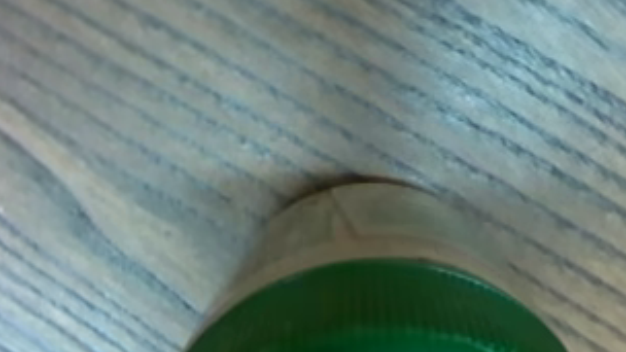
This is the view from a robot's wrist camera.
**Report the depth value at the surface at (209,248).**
16.1 cm.

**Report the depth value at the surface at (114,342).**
16.6 cm.

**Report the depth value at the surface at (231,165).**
15.7 cm.

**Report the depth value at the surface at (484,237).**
15.6 cm.

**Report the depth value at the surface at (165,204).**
15.9 cm.

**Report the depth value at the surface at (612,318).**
15.7 cm.

